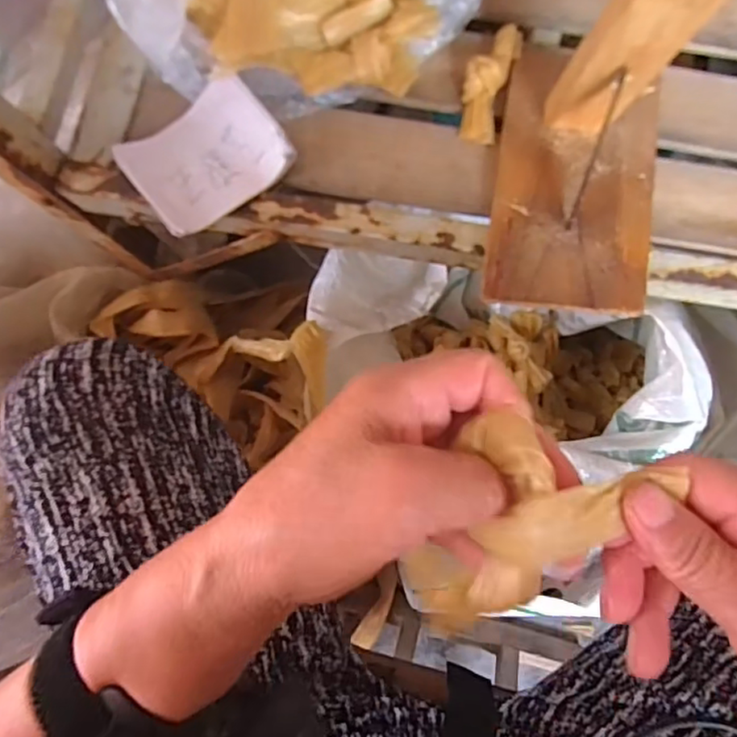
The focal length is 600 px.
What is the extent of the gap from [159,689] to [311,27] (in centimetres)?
36.5

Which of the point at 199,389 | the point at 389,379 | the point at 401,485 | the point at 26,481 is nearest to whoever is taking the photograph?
the point at 401,485

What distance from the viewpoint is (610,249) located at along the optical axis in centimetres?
36.0

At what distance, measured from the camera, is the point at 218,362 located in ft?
2.004

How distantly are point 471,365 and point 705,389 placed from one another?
26.7 centimetres

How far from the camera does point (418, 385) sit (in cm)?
20.7

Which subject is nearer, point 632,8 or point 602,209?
point 632,8

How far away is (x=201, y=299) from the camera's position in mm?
610

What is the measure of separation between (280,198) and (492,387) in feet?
0.759

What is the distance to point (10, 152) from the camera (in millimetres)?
360

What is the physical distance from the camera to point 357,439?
19.5 centimetres

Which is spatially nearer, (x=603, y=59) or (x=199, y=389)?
(x=603, y=59)

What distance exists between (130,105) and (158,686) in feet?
1.144

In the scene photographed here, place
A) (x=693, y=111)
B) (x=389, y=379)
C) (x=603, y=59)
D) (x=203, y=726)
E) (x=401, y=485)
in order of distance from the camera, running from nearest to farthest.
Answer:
(x=401, y=485)
(x=389, y=379)
(x=203, y=726)
(x=603, y=59)
(x=693, y=111)

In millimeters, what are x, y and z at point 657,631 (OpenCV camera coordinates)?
(107, 96, 217)

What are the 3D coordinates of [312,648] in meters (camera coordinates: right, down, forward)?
(-0.033, 0.173, 0.390)

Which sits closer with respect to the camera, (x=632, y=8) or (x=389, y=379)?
(x=389, y=379)

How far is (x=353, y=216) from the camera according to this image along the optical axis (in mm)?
383

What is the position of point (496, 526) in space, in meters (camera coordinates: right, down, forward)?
(0.043, 0.052, 0.200)

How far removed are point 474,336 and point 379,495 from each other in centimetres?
36.9

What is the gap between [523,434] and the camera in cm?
20.4

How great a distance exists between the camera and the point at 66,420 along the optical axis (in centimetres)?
34.5

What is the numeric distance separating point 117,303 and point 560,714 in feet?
1.656
